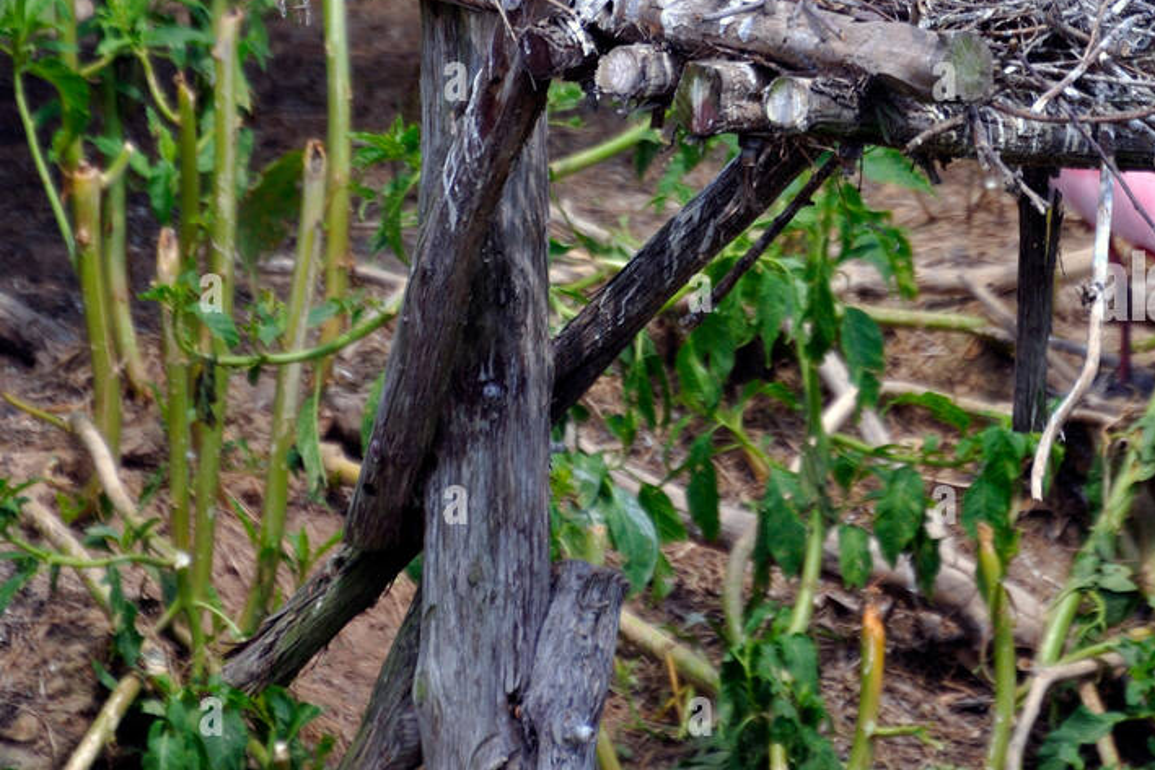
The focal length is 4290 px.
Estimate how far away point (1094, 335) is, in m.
4.629
